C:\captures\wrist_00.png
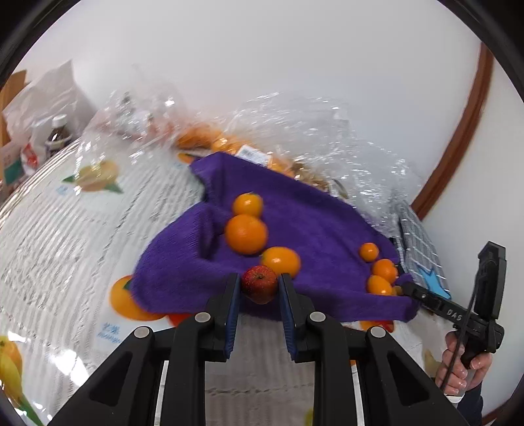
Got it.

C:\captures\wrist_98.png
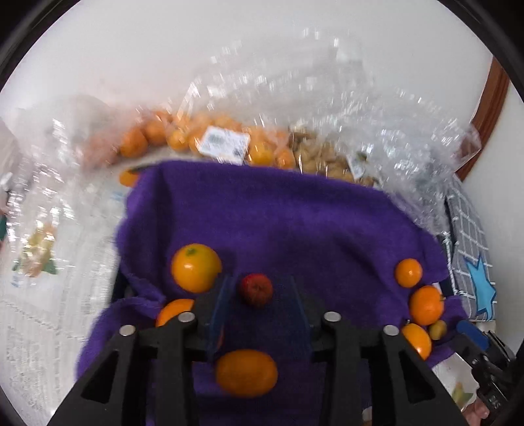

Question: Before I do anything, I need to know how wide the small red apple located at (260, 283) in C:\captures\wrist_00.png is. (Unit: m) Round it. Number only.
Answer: 0.02

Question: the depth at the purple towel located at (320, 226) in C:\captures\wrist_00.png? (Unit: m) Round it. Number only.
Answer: 0.31

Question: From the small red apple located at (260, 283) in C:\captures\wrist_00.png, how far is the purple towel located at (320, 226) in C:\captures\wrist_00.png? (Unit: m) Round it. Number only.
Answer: 0.22

